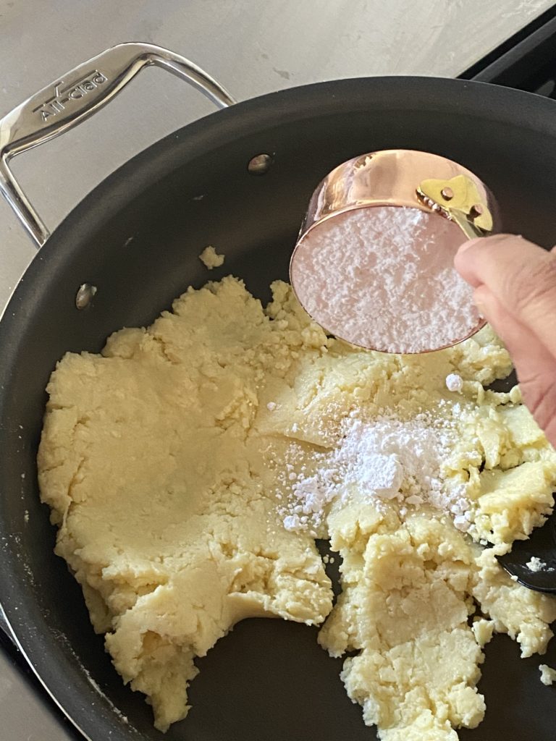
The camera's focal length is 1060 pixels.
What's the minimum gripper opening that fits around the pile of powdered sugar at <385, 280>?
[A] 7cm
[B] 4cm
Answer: [A] 7cm
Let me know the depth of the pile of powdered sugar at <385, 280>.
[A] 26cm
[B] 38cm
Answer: [B] 38cm
